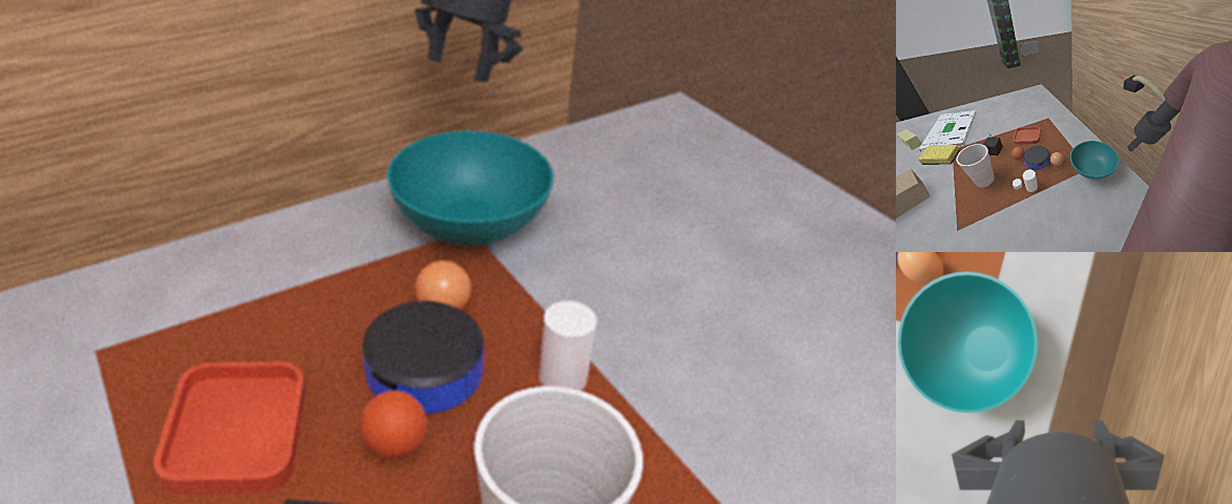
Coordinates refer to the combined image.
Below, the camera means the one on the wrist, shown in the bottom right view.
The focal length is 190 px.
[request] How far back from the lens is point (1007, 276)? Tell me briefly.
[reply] It's about 24.8 cm away.
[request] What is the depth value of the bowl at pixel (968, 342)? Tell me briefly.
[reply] Maybe 24.7 cm.
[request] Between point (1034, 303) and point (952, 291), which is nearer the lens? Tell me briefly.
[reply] Point (952, 291), I think.
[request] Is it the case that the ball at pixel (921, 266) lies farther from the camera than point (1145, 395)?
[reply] no
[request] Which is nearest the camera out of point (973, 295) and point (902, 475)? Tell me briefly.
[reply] The nearer one is point (973, 295).
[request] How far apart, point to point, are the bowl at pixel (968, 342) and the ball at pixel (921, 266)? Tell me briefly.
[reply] Roughly 9.0 cm in a straight line.
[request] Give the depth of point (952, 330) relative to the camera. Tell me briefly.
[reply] About 24.0 cm.
